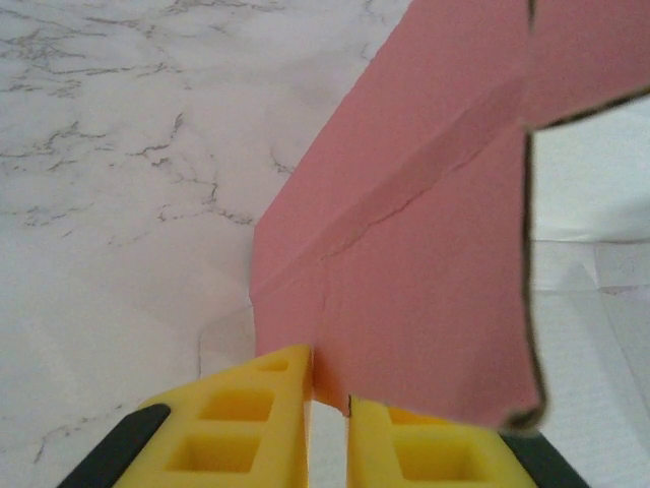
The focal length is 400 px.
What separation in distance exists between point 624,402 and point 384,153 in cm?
20.8

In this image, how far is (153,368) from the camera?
12.8 centimetres

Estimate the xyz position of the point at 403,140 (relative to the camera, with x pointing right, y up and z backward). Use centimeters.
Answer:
(1.4, 1.8, -7.0)

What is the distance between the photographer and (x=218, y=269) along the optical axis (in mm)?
149

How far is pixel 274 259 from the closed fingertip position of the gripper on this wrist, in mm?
46

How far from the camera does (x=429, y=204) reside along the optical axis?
0.061m

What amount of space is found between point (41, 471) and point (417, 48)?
0.140 meters

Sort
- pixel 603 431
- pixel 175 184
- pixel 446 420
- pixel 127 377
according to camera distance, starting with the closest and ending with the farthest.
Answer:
pixel 446 420 → pixel 127 377 → pixel 175 184 → pixel 603 431

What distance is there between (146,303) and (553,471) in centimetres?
12.4

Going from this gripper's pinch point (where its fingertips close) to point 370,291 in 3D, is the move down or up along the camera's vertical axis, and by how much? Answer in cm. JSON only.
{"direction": "up", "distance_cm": 2.1}

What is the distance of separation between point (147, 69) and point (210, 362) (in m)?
0.129

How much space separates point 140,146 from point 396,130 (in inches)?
4.84

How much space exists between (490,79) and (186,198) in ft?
0.422

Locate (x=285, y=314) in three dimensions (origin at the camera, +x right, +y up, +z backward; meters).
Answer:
(-0.011, -0.021, -0.116)

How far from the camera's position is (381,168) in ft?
0.248

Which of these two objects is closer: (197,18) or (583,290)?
(197,18)

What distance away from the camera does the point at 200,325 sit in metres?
0.139

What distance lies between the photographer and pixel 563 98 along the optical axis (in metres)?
0.044

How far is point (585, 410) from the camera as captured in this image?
0.608 feet

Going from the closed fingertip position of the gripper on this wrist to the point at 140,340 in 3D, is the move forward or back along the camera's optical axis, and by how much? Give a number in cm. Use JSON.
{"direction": "forward", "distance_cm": 3.5}

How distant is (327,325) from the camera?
0.291ft

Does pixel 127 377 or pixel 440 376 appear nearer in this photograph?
pixel 440 376

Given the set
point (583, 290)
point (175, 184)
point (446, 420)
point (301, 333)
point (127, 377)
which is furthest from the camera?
point (583, 290)

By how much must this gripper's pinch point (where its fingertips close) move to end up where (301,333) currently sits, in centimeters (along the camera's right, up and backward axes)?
(-0.7, 0.6, -0.8)

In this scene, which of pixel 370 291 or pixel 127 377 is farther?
pixel 127 377

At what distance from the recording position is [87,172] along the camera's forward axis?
146mm

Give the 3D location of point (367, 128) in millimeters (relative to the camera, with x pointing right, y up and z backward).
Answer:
(9, 24, -83)
